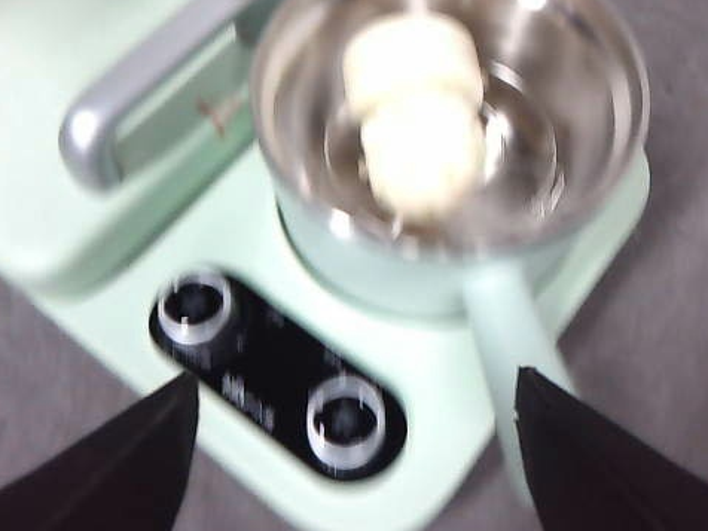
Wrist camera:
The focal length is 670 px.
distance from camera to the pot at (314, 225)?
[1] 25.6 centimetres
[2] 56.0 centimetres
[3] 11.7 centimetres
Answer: [1] 25.6 centimetres
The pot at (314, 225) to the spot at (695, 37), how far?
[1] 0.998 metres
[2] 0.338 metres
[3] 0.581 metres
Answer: [2] 0.338 metres
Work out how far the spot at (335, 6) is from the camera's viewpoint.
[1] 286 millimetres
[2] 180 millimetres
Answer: [1] 286 millimetres
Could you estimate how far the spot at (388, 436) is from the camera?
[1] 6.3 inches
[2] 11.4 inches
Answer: [2] 11.4 inches
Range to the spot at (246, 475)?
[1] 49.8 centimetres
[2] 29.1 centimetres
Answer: [2] 29.1 centimetres
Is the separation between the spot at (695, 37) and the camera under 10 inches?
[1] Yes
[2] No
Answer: [2] No
